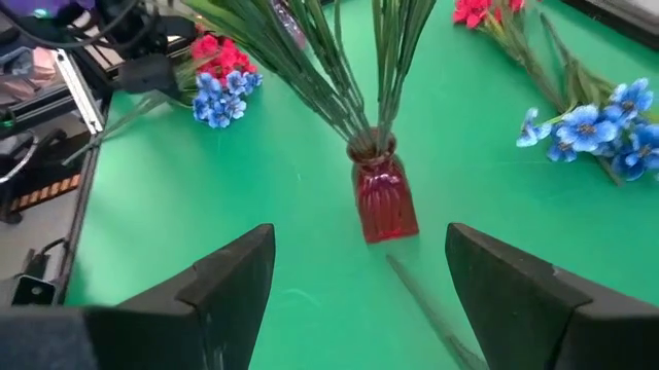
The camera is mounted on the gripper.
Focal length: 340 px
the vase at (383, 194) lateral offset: Right: 3 cm
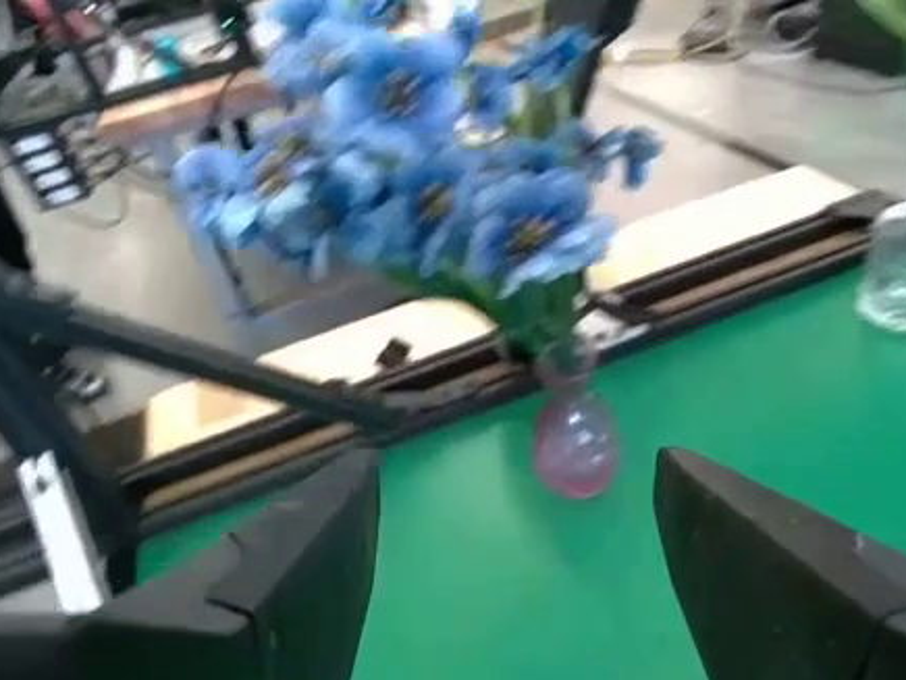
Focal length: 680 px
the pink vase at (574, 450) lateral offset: Right: 7 cm
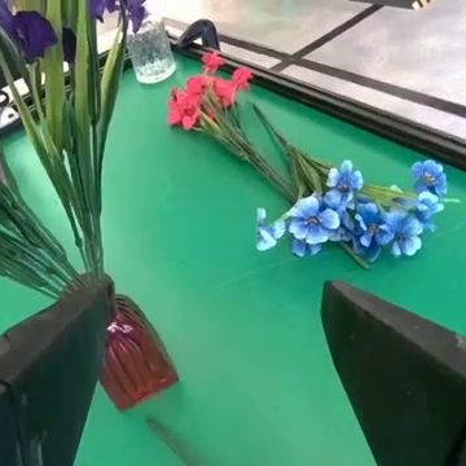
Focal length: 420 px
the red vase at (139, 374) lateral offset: Left: 4 cm
